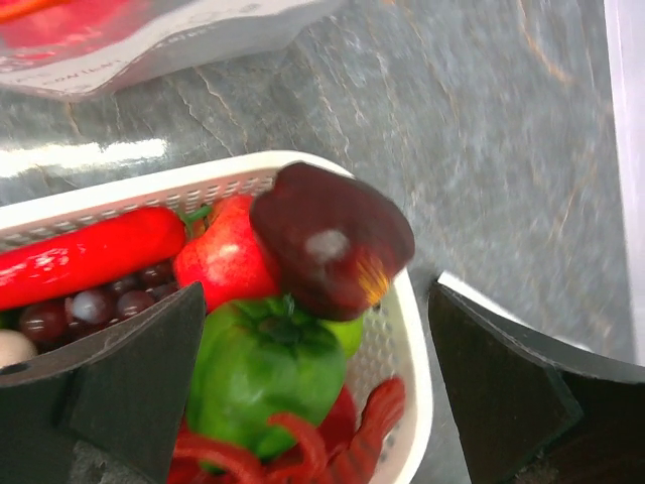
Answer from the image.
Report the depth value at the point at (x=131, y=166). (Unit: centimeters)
27.7 centimeters
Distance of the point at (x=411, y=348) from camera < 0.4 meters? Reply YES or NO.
YES
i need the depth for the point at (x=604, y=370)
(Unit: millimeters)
71 millimeters
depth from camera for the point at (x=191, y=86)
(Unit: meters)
0.288 meters
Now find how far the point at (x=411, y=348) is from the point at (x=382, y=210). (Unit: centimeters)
10.7 centimeters
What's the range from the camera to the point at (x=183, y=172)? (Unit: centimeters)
20.6 centimeters
